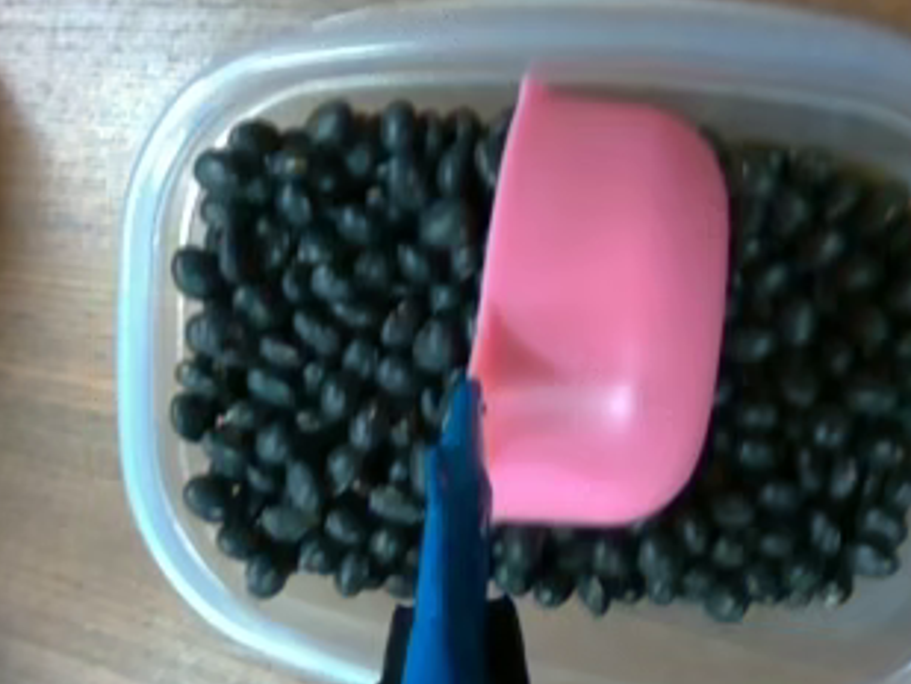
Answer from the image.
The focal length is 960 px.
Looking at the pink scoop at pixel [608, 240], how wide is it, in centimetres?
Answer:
Approximately 3.7 cm.
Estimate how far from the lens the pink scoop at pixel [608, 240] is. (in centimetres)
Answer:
Roughly 14.3 cm from the viewpoint.
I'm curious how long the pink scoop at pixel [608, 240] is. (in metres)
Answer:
0.067 m, roughly.
